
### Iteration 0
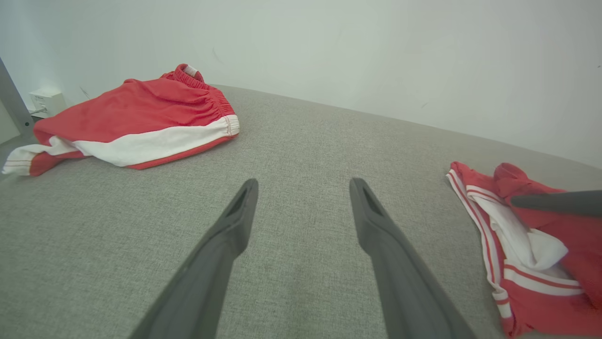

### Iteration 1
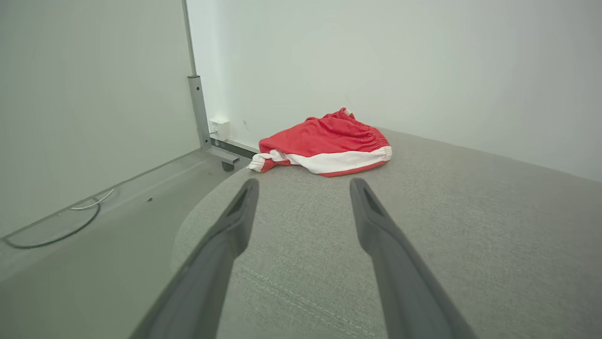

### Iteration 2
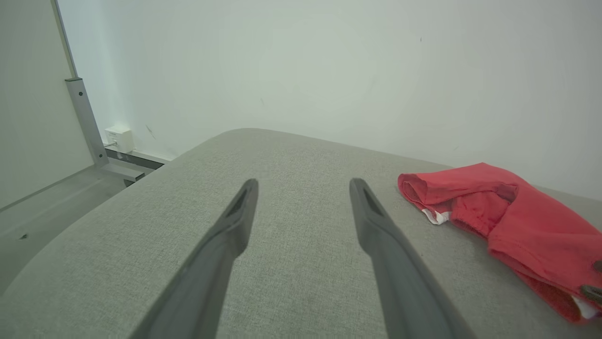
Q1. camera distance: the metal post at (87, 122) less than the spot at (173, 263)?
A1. no

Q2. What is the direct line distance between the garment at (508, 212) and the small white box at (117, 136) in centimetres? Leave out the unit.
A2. 110.7

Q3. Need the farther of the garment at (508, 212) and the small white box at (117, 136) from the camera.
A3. small white box

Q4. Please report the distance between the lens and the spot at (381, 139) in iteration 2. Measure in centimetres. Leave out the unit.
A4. 65.2

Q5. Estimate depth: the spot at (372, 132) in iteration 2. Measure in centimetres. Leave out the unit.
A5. 64.9

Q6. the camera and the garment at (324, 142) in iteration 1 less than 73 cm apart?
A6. yes

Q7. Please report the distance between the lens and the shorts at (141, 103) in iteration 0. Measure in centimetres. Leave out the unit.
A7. 28.1

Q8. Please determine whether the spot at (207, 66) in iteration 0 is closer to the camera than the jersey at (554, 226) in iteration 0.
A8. no

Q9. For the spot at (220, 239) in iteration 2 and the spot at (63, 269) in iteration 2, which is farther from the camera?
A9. spot at (63, 269) in iteration 2

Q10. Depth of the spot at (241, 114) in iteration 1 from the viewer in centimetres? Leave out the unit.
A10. 97.6

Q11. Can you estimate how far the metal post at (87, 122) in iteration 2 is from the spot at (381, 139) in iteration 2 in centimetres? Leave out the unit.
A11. 93.1

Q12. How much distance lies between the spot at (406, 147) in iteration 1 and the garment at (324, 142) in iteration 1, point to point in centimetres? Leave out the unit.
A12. 17.8

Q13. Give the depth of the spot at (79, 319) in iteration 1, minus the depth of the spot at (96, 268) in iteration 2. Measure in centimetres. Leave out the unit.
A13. 24.5

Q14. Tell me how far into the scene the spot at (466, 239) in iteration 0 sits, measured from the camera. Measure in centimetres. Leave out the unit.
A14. 22.2

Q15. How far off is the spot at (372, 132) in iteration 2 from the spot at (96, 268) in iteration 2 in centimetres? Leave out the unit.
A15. 63.3

